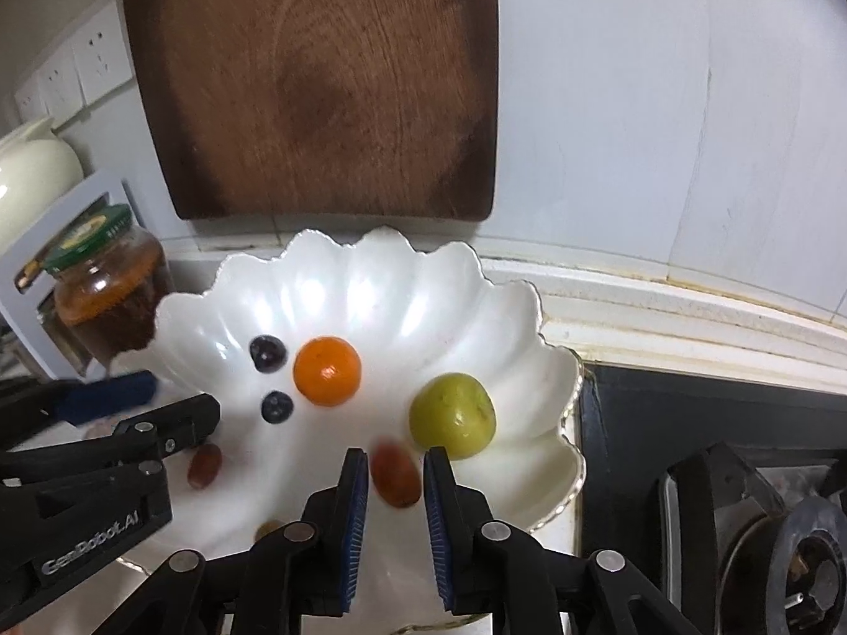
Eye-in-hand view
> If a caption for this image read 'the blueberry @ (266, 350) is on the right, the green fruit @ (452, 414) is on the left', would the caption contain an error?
yes
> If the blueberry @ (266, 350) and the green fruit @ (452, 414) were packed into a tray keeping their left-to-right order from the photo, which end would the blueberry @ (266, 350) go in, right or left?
left
